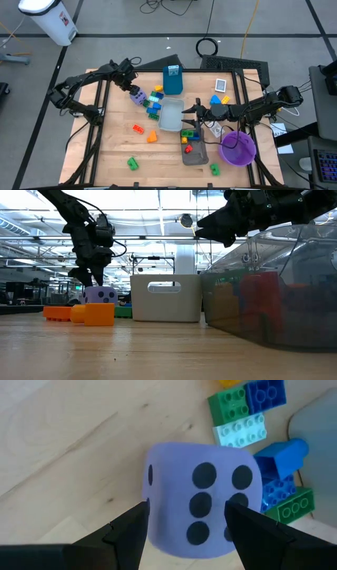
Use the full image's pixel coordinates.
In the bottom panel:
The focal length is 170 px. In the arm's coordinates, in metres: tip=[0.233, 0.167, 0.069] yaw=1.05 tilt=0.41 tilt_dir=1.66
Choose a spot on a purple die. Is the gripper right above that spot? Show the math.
Purple die: pixel (203, 504)
Going straight down, the gripper lands at: (185, 506)
Offset right in the image ≈ 0.007 m
Offset up in the image ≈ 0.003 m
Image right, in the arm's axes = (cos(yaw), sin(yaw)) = (cos(1.05), sin(1.05)) = (0.498, 0.867)
Image up, in the arm's axes = (-sin(yaw), cos(yaw)) = (-0.867, 0.498)
Move = offset right · image right + offset up · image up = 0.007 · (0.498, 0.867) + 0.003 · (-0.867, 0.498) = (0.001, 0.008) m
New position = tip + move = (0.233, 0.167) + (0.001, 0.008) = (0.234, 0.175) m
Length of the move = √(0.001² + 0.008²) = 0.008 m
Lined up (within 0.02 m)? 0.008 < 0.02, so yes
